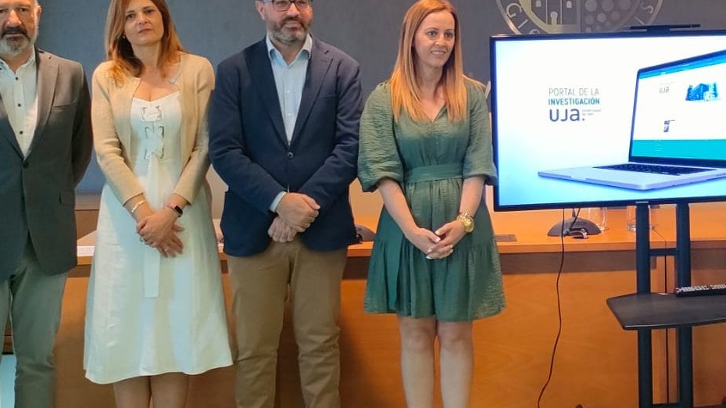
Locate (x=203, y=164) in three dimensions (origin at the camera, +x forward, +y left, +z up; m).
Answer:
(3.36, 0.46, 0.12)

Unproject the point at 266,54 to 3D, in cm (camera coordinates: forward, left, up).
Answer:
(339, 28, 45)

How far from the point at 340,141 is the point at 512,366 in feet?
3.40

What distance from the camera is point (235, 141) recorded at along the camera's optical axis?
332 centimetres

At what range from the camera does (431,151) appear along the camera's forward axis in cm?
324

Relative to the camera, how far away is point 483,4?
6.00 metres

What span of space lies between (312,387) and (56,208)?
91cm

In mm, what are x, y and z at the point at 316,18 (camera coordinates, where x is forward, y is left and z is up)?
(6100, 244, 1013)

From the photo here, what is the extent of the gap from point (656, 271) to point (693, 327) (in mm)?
246

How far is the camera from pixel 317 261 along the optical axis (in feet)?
11.1

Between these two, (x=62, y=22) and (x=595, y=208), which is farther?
(x=62, y=22)

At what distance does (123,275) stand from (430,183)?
92 cm

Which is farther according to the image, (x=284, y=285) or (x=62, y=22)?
(x=62, y=22)

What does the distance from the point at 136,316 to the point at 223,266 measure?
0.53m

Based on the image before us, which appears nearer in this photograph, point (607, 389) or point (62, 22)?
point (607, 389)

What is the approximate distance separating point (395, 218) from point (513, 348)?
32.7 inches

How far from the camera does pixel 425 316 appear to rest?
3.26m

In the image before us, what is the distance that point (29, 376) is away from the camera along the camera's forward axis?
3.44 meters

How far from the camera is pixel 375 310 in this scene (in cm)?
331

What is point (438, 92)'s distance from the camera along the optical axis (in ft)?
10.8

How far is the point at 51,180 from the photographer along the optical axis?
3.34 meters
